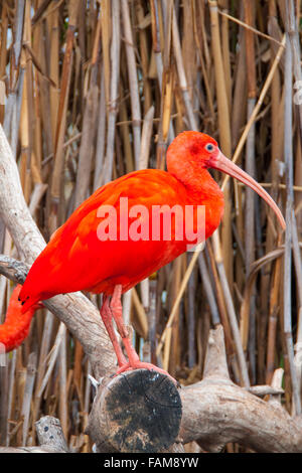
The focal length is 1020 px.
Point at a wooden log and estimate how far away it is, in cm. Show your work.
Location: (135, 413)
Edges: (86, 431), (179, 397)
Apparent size = sqrt((179 - 86)**2 + (431 - 397)**2) = 99 px
Real size ~ 14.5 cm
Distance = focal length * real size / apparent size = 1020 * 14.5 / 99 = 149.4 cm
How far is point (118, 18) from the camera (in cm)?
192.4
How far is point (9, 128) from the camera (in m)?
1.92
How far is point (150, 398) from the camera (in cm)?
148.9
